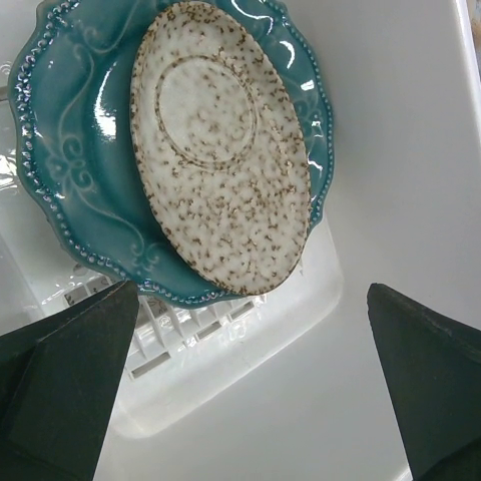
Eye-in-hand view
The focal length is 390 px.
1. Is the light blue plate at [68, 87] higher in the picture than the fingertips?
Yes.
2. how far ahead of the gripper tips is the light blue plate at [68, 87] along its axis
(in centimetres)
Roughly 10.3 cm ahead of the tips.
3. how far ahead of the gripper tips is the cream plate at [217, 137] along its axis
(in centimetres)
Roughly 11.9 cm ahead of the tips.
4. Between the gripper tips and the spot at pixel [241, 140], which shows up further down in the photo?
The gripper tips are further down in the photo.
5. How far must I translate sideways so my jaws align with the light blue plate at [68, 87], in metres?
Roughly 0.093 m to the left.
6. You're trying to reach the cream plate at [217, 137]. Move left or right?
Easy: left.
